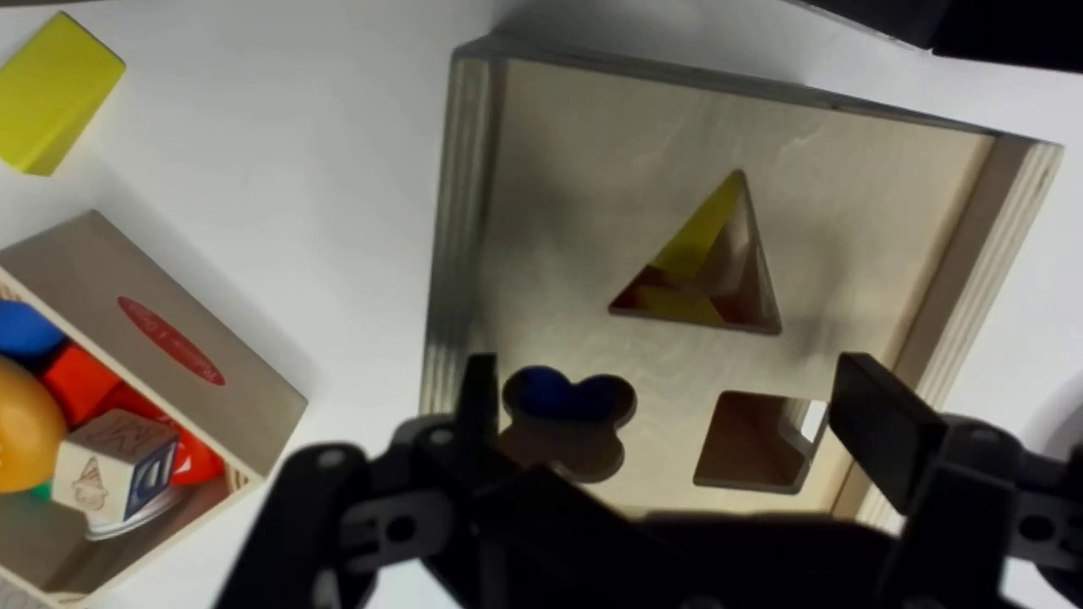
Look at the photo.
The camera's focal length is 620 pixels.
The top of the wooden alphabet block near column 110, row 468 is 8.1 cm above the table.
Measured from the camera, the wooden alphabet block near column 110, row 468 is 24.4 cm away.
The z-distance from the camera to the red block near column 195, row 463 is 27.9 cm.
